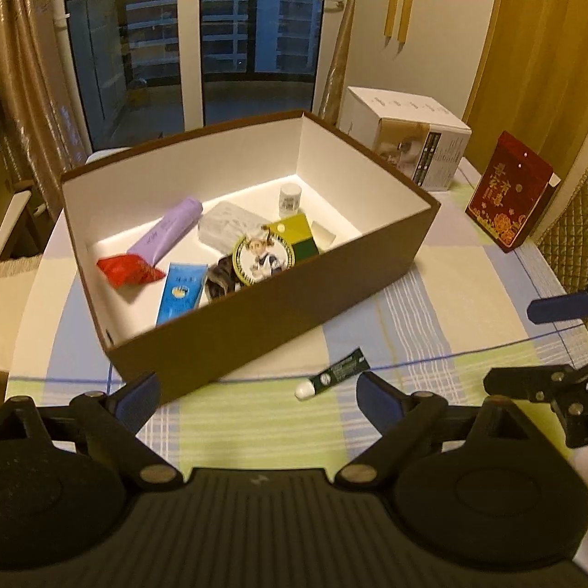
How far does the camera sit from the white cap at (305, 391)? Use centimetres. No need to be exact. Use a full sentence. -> The camera sees the white cap at (305, 391) at a depth of 29 cm.
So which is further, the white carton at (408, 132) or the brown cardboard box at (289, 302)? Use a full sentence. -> Given the white carton at (408, 132) and the brown cardboard box at (289, 302), the farther one from the lens is the white carton.
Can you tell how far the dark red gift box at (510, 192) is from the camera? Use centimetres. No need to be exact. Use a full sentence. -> From the lens, the dark red gift box at (510, 192) is about 39 cm away.
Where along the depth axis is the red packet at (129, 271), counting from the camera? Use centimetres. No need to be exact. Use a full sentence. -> The red packet at (129, 271) sits 33 cm from the camera.
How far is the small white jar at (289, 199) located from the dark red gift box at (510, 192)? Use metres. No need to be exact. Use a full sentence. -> A string stretched from the small white jar at (289, 199) to the dark red gift box at (510, 192) would measure 0.33 m.
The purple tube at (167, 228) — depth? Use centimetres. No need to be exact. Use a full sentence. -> The purple tube at (167, 228) lies at roughly 39 cm from the camera.
